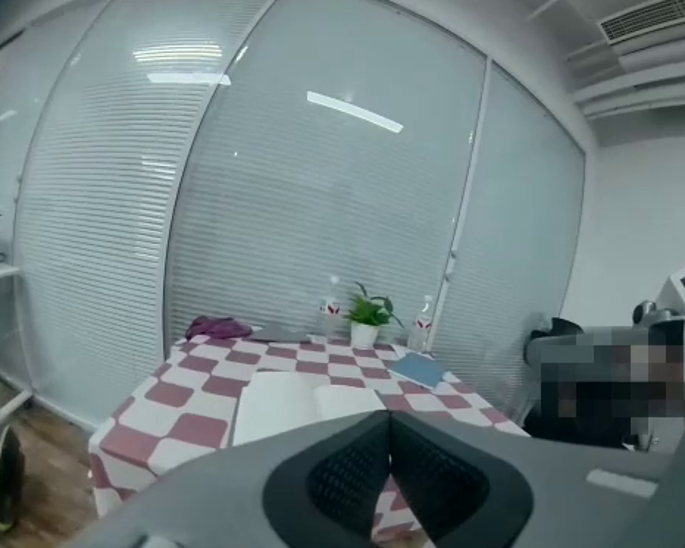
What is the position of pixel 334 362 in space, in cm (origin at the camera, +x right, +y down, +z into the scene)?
(-2.9, 25.2, 61.3)

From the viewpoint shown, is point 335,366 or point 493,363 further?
point 493,363

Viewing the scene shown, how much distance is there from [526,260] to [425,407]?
3.542 feet

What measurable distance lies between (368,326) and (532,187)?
1216 mm

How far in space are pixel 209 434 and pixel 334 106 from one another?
102.6cm

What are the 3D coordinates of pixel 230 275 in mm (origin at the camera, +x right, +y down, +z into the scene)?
(-401, -1, 783)

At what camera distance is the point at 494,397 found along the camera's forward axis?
1.03 meters

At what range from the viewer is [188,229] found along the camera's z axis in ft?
2.46

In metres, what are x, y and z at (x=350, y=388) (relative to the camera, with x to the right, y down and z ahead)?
(0.011, 0.259, 0.464)

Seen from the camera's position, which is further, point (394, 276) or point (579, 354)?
point (394, 276)

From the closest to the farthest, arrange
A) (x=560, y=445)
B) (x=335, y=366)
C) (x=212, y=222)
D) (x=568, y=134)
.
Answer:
1. (x=560, y=445)
2. (x=335, y=366)
3. (x=212, y=222)
4. (x=568, y=134)

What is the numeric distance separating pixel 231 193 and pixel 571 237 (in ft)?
6.37

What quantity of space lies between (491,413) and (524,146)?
137.6 cm

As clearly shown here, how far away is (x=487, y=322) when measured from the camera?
0.96m

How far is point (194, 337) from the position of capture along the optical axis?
1.958 feet

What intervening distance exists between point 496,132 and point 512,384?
1508 mm

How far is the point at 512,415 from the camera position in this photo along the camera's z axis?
1.08 metres

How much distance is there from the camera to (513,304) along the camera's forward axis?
0.99 meters

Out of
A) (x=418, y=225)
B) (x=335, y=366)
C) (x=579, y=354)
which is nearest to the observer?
(x=579, y=354)

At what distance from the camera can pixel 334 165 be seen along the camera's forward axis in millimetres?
805

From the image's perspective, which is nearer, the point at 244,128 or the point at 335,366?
the point at 335,366

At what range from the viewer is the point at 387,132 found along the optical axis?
0.82 m

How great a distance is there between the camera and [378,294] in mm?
865
